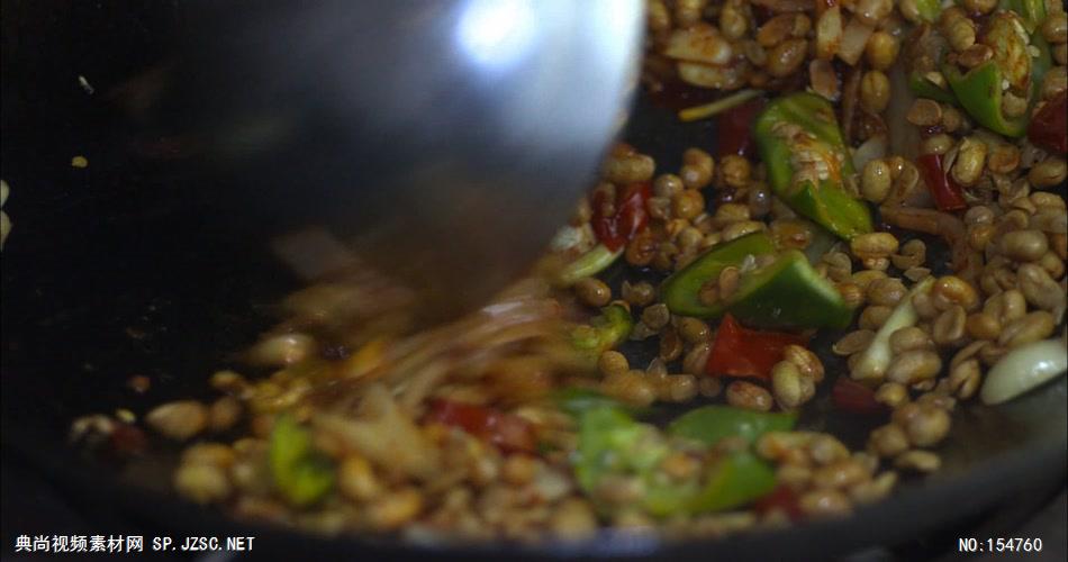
How far into the scene is the green vegetable piece located at 811,163, counting from the camera? Roughly is fine.
43 centimeters
Identify whichever of the spot at pixel 677,153 and the spot at pixel 924,342 lies farther from the camera.
the spot at pixel 677,153
what's the real distance the red chili piece located at 486,425 to the spot at pixel 356,332
Roughly is fine.
5 centimeters
Tell me if the sliced onion located at 883,336 is nearer to the camera than 30 centimeters.
no
depth of the red chili piece located at 486,425
Roughly is fine.
36 centimeters
How far is the spot at pixel 241,251 from me, looking through this camera? Roughly is fine.
41 centimeters
What's the depth of the spot at pixel 356,332 in this frame? Roughly is fine.
40 centimeters
